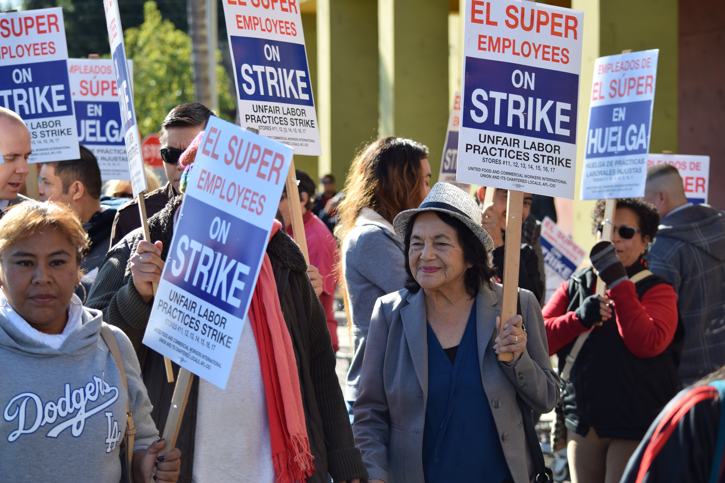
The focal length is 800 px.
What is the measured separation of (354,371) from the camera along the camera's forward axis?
3.66 metres

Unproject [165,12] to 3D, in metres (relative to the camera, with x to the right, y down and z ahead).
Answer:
(-10.67, -12.42, 43.59)

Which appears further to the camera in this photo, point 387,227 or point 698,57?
point 698,57

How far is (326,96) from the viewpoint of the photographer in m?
16.3

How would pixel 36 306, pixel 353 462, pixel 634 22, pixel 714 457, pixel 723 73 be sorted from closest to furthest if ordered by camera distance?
pixel 714 457 → pixel 36 306 → pixel 353 462 → pixel 634 22 → pixel 723 73

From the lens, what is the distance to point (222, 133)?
240cm

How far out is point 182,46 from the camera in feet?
107

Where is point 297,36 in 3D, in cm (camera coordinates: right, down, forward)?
(-34, -106, 414)

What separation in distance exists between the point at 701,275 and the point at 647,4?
15.5 ft

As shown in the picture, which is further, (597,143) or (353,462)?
(597,143)

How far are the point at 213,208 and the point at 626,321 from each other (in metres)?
2.50

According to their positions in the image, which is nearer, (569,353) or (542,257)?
(569,353)

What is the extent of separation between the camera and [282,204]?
6027 mm

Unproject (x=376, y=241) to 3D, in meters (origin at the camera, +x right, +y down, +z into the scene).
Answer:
(0.07, 0.00, 3.78)

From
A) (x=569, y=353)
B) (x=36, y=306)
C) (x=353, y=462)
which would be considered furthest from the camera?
(x=569, y=353)

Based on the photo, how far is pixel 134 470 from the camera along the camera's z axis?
2.52m

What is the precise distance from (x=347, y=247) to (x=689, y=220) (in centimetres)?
266

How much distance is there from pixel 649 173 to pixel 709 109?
6.73m

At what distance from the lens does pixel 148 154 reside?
40.8ft

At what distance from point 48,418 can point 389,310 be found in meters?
1.42

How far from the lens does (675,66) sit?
29.0 ft

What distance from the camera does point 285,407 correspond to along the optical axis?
103 inches

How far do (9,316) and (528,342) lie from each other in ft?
6.22
